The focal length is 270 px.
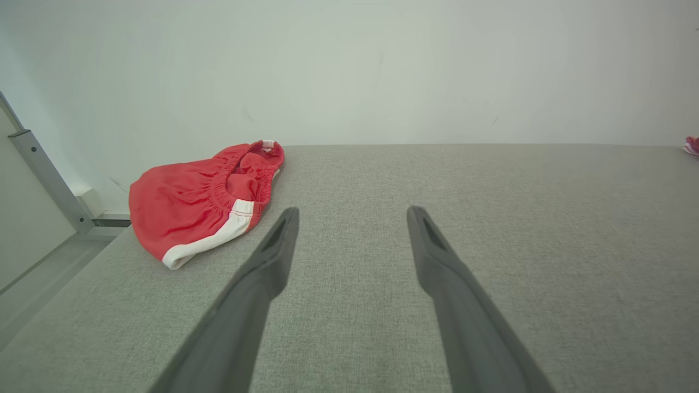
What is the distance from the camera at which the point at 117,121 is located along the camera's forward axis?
0.67 m

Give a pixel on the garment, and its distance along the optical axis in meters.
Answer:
(180,207), 0.299 meters

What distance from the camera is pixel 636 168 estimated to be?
358mm

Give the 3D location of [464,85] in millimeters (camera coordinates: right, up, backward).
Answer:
(257, 268, -578)

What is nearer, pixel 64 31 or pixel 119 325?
pixel 119 325

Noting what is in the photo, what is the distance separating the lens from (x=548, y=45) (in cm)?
52.6

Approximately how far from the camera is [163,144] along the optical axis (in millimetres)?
693

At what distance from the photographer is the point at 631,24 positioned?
49.1 cm

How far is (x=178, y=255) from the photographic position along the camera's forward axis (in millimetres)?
237

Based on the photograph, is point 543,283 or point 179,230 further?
point 179,230

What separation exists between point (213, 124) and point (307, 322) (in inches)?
24.44

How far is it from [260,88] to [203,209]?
419 millimetres

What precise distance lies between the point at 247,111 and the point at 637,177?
28.41 inches

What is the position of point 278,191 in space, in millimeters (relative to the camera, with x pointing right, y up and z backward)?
(-90, 21, -347)

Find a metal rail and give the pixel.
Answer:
(47,180)

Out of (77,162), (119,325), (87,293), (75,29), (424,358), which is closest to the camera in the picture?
(424,358)

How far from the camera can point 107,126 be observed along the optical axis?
0.68 meters

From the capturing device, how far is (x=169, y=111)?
646 mm

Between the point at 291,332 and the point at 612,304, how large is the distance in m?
0.25
